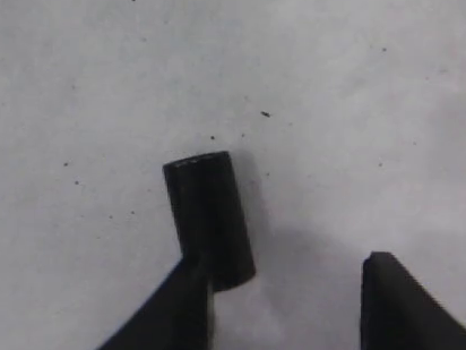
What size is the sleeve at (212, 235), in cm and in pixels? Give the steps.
True span: about 3.5 cm
Endpoints: (195, 157), (225, 290)
Span in the image = sqrt((225 - 195)^2 + (290 - 157)^2) = 136 px
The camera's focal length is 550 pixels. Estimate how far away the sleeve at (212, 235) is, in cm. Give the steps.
Distance from the camera = focal length * true span / span in the image = 550 * 3.5 / 136 = 14.2 cm
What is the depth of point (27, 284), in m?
0.160
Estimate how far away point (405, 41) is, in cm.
14.9
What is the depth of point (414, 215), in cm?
15.2
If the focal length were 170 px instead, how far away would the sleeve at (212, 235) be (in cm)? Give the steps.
Distance from the camera = focal length * true span / span in the image = 170 * 3.5 / 136 = 4.4 cm
